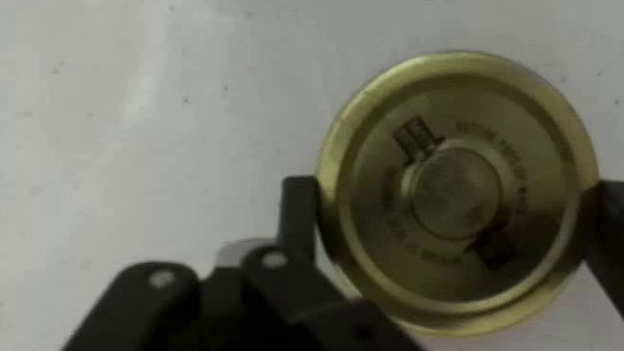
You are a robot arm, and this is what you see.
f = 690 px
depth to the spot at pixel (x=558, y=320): 7.1 inches
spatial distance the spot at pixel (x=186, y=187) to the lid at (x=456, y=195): 2.8 inches
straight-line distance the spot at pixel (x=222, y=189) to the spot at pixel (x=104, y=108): 1.5 inches
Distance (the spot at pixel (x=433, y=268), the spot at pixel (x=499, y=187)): 1.0 inches
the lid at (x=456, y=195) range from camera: 6.4 inches
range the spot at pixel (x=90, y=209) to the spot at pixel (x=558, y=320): 5.0 inches
